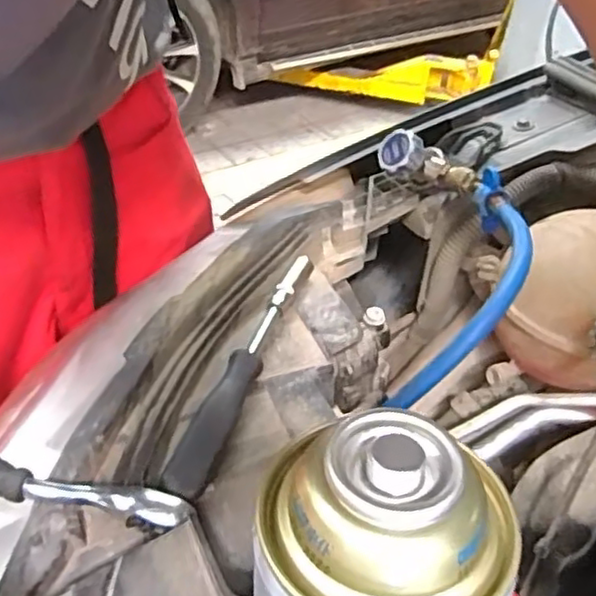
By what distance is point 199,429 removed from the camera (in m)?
0.353

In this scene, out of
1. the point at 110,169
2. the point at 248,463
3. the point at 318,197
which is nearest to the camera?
the point at 248,463

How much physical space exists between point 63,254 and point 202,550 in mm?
283

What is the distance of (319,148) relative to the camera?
2687 millimetres

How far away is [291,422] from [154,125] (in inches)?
11.04

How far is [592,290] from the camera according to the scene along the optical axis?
17.54 inches

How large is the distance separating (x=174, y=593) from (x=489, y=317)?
207 millimetres

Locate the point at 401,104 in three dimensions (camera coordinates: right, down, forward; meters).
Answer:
(0.423, -0.800, 2.847)

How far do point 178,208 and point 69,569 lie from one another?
0.341 m

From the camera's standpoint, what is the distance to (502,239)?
54.0cm

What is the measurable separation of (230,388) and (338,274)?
0.467ft

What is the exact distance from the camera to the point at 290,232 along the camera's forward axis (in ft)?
1.592

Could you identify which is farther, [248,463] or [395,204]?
[395,204]

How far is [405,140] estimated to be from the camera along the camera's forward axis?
477 mm

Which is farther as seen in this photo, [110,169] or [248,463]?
[110,169]

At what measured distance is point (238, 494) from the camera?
360mm

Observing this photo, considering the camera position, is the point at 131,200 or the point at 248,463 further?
the point at 131,200

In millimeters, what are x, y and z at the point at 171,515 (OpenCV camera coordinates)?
(-61, 104, 317)

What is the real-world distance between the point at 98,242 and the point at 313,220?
16.9 centimetres

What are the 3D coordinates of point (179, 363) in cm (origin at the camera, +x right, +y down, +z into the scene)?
(-7.1, 3.9, 39.7)

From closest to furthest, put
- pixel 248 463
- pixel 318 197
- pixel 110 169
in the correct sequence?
pixel 248 463 → pixel 110 169 → pixel 318 197

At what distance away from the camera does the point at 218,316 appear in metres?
0.426

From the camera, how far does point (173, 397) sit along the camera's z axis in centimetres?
38.1
